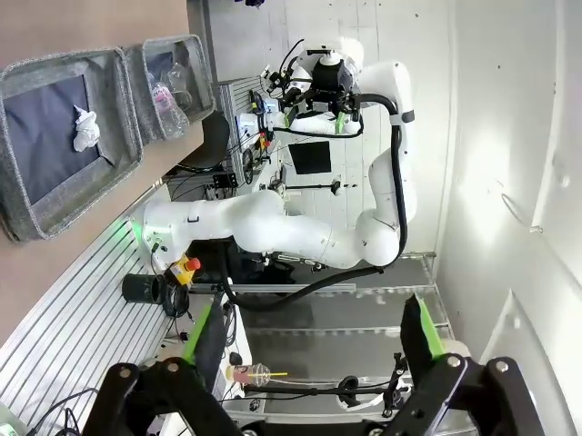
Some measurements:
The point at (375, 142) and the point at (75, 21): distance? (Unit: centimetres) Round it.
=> 333 centimetres
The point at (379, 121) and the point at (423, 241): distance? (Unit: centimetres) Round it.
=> 167 centimetres
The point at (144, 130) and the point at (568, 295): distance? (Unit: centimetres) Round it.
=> 212 centimetres
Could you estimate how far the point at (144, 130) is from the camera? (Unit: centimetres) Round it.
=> 61 centimetres
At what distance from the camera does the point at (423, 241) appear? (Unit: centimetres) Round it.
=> 402 centimetres
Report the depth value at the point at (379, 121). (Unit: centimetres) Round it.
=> 332 centimetres
